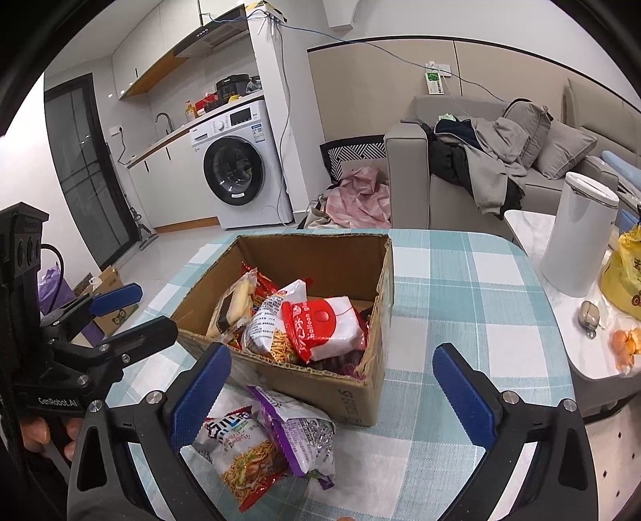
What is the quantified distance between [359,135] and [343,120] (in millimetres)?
168

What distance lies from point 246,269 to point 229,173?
5.007ft

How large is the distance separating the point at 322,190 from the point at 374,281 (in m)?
1.57

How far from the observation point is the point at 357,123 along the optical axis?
5.112 ft

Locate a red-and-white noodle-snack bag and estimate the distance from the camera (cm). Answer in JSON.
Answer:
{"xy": [240, 449], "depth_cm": 14.3}

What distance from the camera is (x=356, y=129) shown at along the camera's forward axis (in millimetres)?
1593

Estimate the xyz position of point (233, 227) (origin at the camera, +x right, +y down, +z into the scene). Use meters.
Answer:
(-0.746, -0.380, 1.721)

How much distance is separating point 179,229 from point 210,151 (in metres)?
1.09

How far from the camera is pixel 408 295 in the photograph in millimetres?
315

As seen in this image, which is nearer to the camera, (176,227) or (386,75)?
(386,75)

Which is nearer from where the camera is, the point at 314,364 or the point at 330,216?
the point at 314,364

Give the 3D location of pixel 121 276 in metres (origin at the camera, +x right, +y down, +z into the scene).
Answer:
(-1.953, -0.008, 1.654)

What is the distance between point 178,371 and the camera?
0.27 metres

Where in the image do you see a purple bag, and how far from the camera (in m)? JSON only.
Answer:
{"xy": [299, 437], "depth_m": 0.138}

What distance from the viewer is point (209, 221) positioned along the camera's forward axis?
1895 mm

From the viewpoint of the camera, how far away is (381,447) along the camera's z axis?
17.6 cm

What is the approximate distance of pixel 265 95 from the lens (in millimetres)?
1081

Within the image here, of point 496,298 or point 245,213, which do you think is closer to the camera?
point 496,298

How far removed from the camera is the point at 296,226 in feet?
5.13
